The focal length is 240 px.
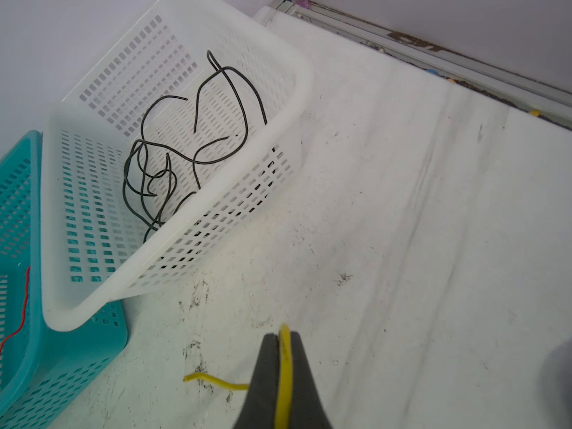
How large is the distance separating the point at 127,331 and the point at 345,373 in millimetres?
238

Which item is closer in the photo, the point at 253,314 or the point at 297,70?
the point at 297,70

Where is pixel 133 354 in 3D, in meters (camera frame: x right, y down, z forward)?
(-0.168, 0.143, 0.263)

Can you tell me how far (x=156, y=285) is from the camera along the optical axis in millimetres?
222

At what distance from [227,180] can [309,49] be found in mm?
255

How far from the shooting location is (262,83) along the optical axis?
0.24 metres

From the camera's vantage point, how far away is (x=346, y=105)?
266mm

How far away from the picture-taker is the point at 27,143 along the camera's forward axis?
33.2 cm

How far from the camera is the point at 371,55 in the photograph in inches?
10.85

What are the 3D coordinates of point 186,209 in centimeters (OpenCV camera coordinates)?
(-6.4, -0.3, 15.3)

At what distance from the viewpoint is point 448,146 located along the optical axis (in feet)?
0.69

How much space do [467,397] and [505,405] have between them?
18 mm

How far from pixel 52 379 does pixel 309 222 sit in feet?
0.83

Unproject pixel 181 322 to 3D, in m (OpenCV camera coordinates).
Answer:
(-0.110, 0.106, 0.253)

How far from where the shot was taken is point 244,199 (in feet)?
0.71

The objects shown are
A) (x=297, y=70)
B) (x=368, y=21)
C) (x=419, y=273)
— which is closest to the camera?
(x=297, y=70)

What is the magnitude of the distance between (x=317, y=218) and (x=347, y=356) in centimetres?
11.0

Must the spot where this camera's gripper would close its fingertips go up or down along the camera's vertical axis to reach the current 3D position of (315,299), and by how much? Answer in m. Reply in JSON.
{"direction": "down", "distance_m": 0.020}

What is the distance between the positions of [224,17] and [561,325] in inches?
13.26

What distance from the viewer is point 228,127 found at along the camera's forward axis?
320 mm

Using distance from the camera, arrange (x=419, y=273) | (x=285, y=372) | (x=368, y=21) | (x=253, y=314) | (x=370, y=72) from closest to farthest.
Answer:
(x=285, y=372) < (x=419, y=273) < (x=253, y=314) < (x=370, y=72) < (x=368, y=21)

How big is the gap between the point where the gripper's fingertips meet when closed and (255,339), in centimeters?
13.7

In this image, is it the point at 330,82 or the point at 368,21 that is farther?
the point at 368,21

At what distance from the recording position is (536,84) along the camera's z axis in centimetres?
21.3

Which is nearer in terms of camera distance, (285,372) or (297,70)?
(285,372)

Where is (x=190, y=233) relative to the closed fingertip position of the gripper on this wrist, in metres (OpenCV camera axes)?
(-0.073, -0.034, 0.096)

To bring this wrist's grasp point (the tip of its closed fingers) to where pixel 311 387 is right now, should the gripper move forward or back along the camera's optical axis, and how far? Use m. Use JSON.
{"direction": "back", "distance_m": 0.028}
